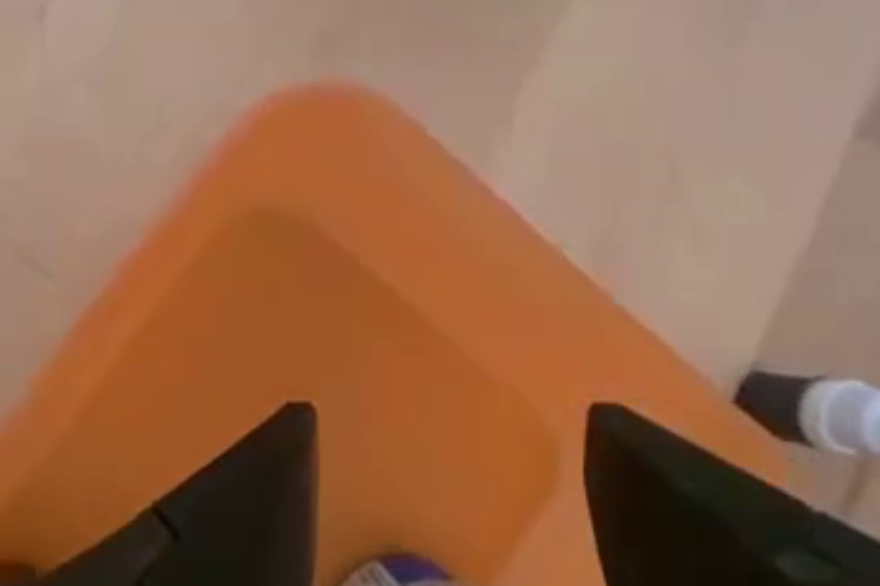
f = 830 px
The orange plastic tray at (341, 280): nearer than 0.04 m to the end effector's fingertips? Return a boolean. False
